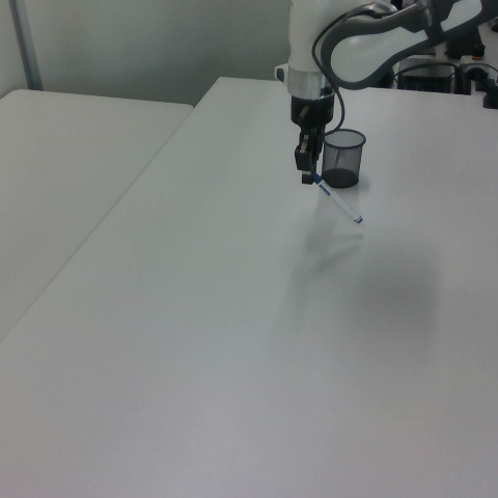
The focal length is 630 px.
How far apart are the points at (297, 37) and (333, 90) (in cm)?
11.1
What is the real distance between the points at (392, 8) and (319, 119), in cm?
20.7
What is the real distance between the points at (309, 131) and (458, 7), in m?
0.321
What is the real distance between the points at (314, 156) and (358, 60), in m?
0.261
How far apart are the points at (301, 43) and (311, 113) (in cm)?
12.4
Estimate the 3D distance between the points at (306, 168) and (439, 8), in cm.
36.6
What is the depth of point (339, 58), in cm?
91.7
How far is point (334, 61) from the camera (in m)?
0.924
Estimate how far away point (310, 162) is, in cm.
112.7
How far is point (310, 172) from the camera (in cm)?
117.0
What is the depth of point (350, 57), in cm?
90.8
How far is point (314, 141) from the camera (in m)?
1.132
